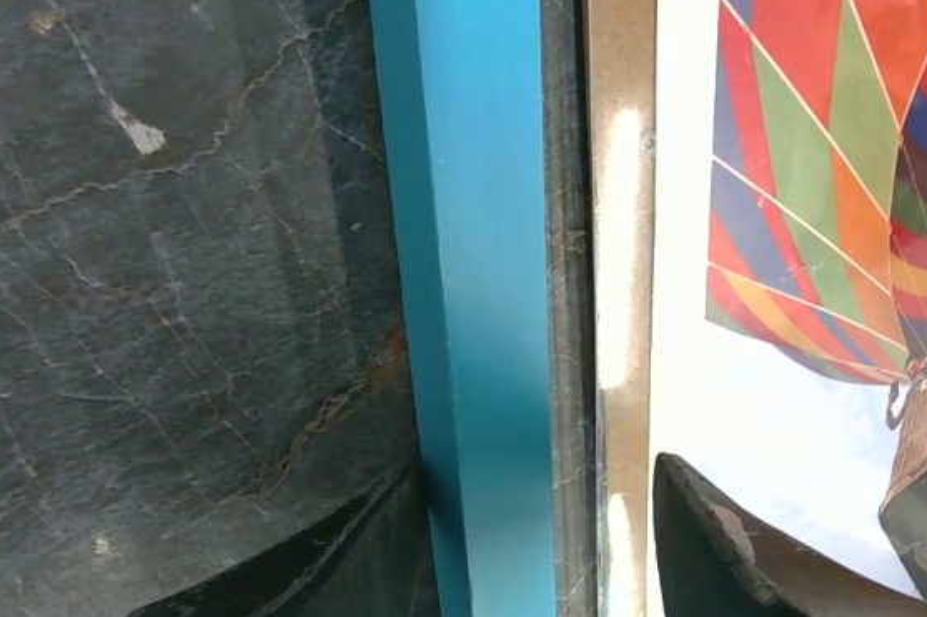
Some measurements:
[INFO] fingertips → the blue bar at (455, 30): 0.083 metres.
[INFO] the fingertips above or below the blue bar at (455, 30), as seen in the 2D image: Below.
